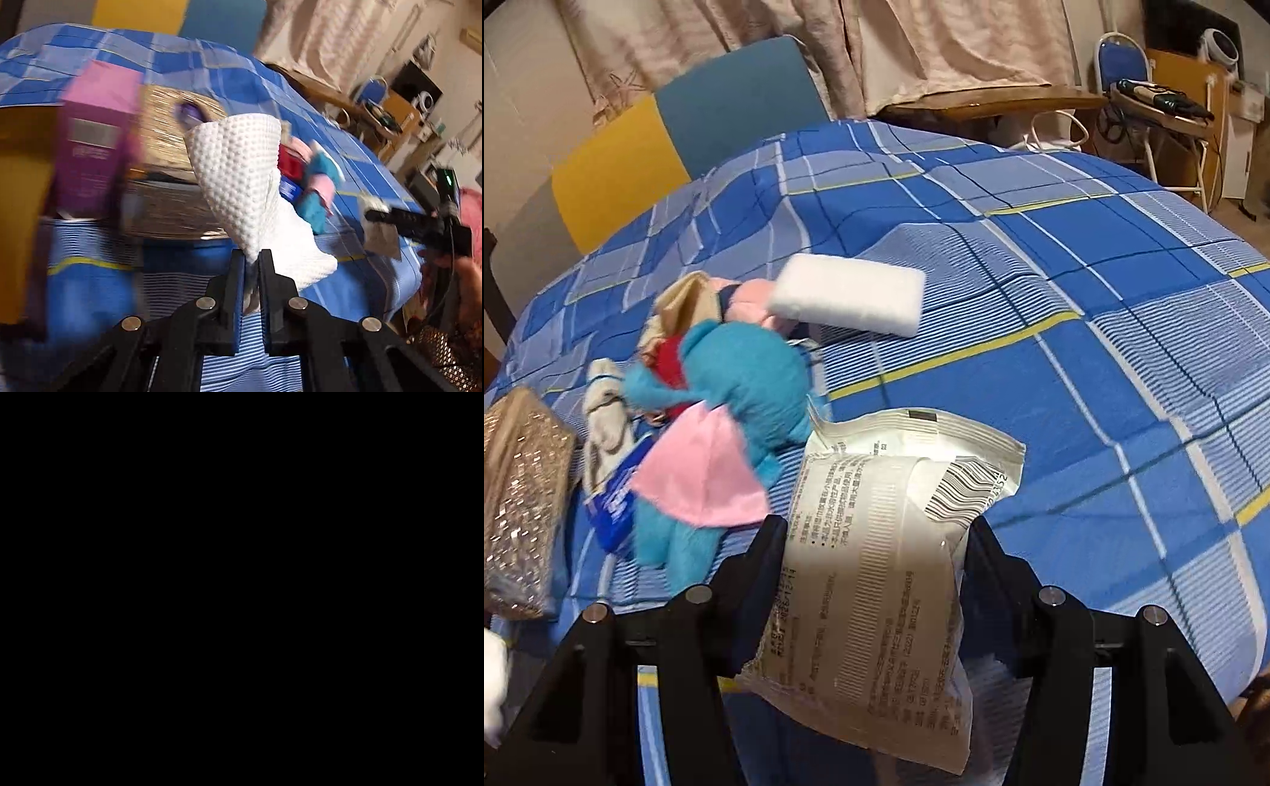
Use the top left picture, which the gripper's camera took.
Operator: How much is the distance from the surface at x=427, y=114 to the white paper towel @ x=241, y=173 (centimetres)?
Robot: The Euclidean distance from the surface at x=427, y=114 to the white paper towel @ x=241, y=173 measures 281.7 centimetres.
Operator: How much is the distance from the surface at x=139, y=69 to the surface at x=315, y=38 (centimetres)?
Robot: The Euclidean distance from the surface at x=139, y=69 to the surface at x=315, y=38 measures 112.0 centimetres.
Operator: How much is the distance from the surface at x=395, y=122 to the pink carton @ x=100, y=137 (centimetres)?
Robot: The Euclidean distance from the surface at x=395, y=122 to the pink carton @ x=100, y=137 measures 211.7 centimetres.
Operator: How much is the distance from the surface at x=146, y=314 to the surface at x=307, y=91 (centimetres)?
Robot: The Euclidean distance from the surface at x=146, y=314 to the surface at x=307, y=91 measures 107.9 centimetres.
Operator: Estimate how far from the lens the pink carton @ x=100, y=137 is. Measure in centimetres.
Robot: The pink carton @ x=100, y=137 sits 15.3 centimetres from the camera.
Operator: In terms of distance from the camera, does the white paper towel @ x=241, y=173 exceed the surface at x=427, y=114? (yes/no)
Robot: no
